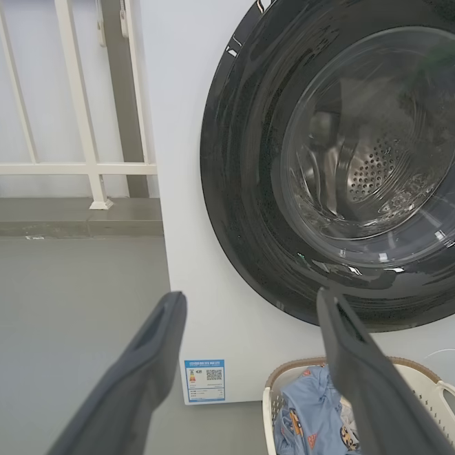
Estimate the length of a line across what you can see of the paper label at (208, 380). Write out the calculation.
Actual size ~ 6.1 cm
Edges: (186, 381), (223, 380)
Apparent size = sqrt((223 - 186)**2 + (381 - 380)**2) = 37 px
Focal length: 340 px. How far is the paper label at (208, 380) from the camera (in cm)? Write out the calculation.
Depth = focal length * actual size / apparent size = 340 * 6.1 / 37 = 56.1 cm
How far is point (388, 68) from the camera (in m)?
0.40
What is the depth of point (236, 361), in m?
0.55
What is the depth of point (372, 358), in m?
0.07
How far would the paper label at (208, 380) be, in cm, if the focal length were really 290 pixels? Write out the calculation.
Depth = focal length * actual size / apparent size = 290 * 6.1 / 37 = 47.8 cm
